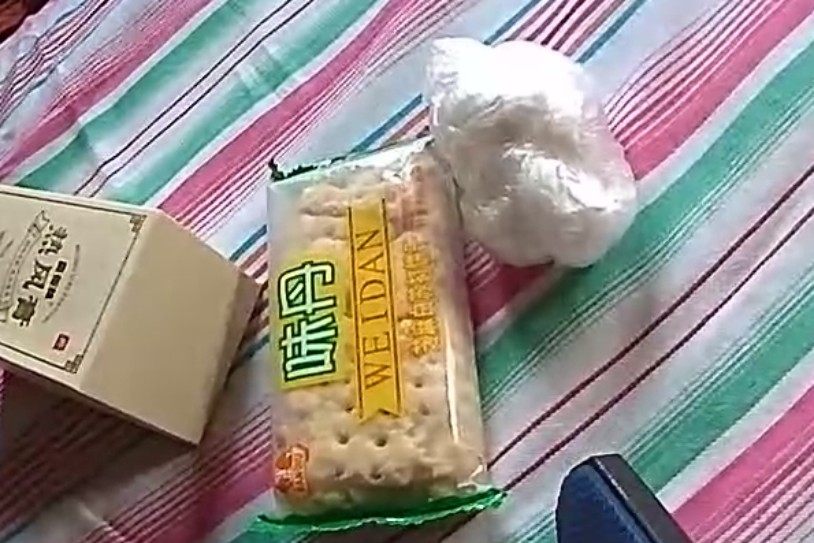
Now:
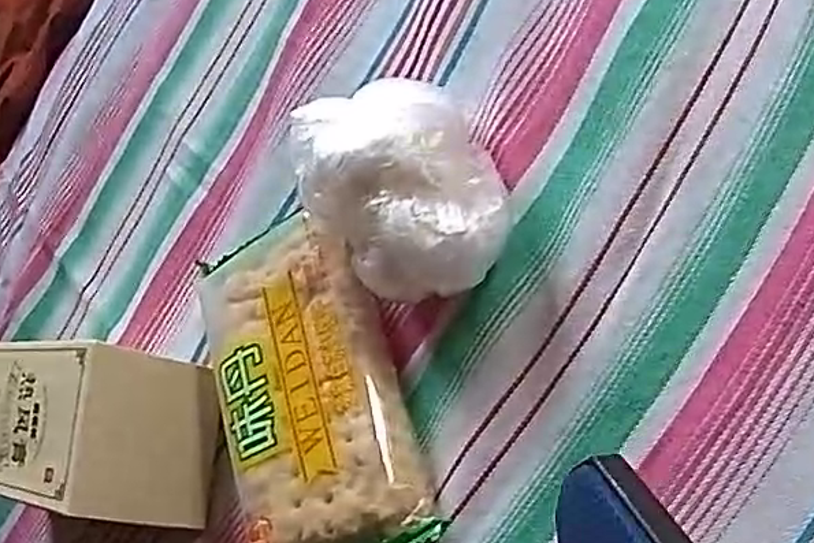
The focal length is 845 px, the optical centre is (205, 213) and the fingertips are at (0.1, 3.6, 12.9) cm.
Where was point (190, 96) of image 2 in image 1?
[282, 2]
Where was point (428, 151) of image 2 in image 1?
[581, 120]
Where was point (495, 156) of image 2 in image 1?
[624, 148]
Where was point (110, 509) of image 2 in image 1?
[119, 396]
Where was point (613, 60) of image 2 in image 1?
[754, 99]
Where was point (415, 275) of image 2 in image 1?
[541, 236]
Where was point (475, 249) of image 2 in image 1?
[604, 228]
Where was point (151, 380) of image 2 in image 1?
[196, 271]
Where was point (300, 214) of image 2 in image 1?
[396, 148]
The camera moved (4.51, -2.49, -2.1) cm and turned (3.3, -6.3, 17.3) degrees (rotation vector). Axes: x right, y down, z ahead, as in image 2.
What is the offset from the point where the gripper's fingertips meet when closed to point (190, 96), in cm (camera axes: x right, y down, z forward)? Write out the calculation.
Same point in image 1: (282, 2)
Lens distortion: small
With the camera's turn undone = (282, 2) rotated by (-3.3, 6.3, -17.3) degrees = (315, 23)
Parallax in x = 315 - 190 = 125 px
Pixels from centre = 315 - 205 = 110 px
Depth = (focal length × move right - pixels from centre × move ahead) / parallax = (845 × 4.51 - 110 × (-2.1)) / 125 = (3810.95 - (-231)) / 125 = 4041.95 / 125 = 32.3 cm
Right of the camera = (x - centre x) × depth / focal length = (190 - 205) × 32.3 / 845 = -0.6 cm
Down from the camera = (y - centre y) × depth / focal length = (96 - 213) × 32.3 / 845 = -4.5 cm
Offset = (right, down, depth) - fingertips = (-0.6, -4.5, 32.3) - (0.1, 3.6, 12.9) = (-0.7, -8.1, 19.4) cm
Would closing now pinch that exact spot? no
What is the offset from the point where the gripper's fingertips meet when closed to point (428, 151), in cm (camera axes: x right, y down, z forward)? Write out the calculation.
Same point in image 1: (581, 120)
Lens distortion: too large to triangulate
Estimated depth ≈ 19.6 cm
Right of the camera = (x - centre x) × depth / focal length = (428 - 205) × 19.6 / 845 = 5.2 cm
Down from the camera = (y - centre y) × depth / focal length = (151 - 213) × 19.6 / 845 = -1.4 cm
Offset = (right, down, depth) - fingertips = (5.2, -1.4, 19.6) - (0.1, 3.6, 12.9) = (5.1, -5.0, 6.7) cm
Would closing now pinch that exact spot? no
